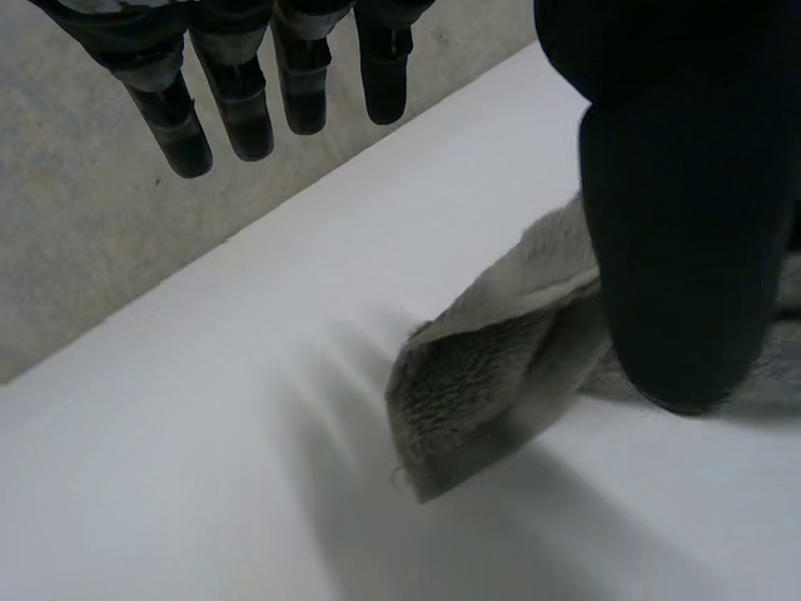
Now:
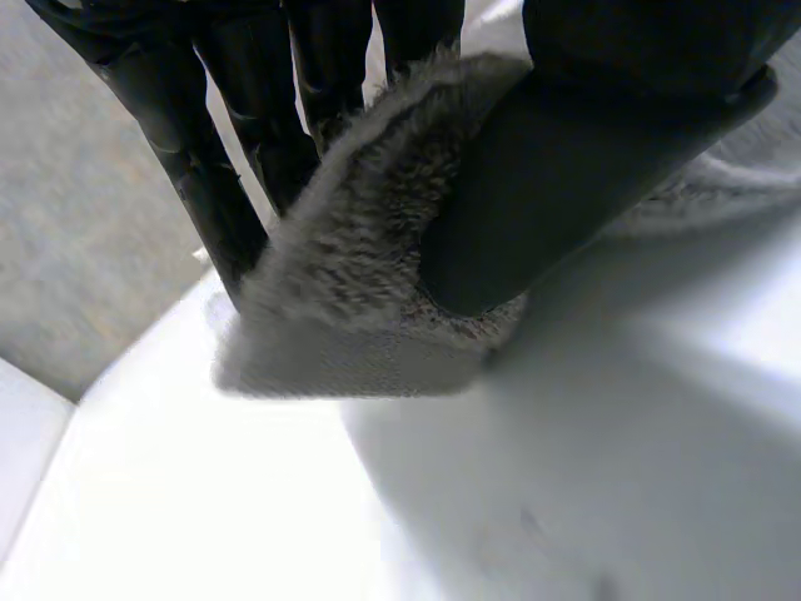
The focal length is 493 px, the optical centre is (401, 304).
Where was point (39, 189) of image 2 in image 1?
out of view
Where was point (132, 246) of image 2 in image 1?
[34, 275]
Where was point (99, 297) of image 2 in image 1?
out of view
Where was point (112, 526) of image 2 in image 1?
out of view
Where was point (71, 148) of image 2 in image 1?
out of view
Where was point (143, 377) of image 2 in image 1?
[19, 433]
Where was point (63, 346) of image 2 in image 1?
out of view
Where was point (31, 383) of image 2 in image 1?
out of view
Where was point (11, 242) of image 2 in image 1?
out of view
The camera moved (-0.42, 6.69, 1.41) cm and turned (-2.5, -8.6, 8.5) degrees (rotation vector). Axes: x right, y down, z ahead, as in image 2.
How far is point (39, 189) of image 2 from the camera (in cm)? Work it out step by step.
Same point in image 1: out of view, so can't triangulate
Depth by eye ≈ 53.0 cm
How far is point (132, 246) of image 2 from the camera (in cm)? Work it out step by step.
Same point in image 1: (34, 275)
Lens distortion: small
Corrected for the turn = (34, 275) rotated by (2.5, 8.6, -8.5) degrees = (136, 302)
Parallax in y = 302 - 246 = 56 px
Pixels from centre = 302 - 304 = -2 px
Depth = (focal length * move down - pixels from centre * move ahead) / parallax = (493 * 6.69 - (-2) * 1.41) / 56 = (3298.17 - (-2.82)) / 56 = 3300.99 / 56 = 58.9 cm
